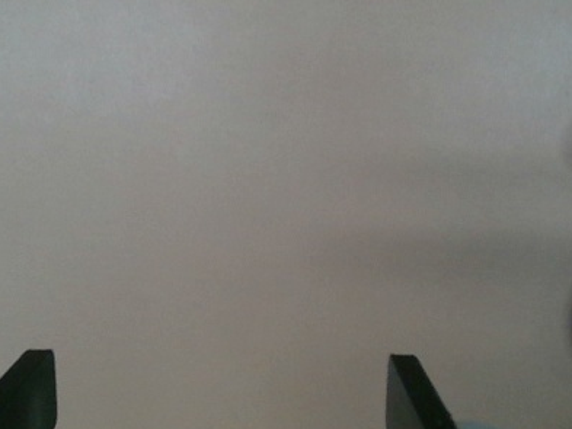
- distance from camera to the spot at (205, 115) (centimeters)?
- 58.8 centimeters
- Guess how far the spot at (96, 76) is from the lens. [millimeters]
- 578 millimeters
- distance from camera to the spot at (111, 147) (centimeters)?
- 59.4 centimeters
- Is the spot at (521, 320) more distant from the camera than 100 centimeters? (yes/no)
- no
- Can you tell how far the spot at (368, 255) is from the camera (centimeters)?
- 62.0 centimeters
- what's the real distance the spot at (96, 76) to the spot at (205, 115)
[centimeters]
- 12.3 centimeters
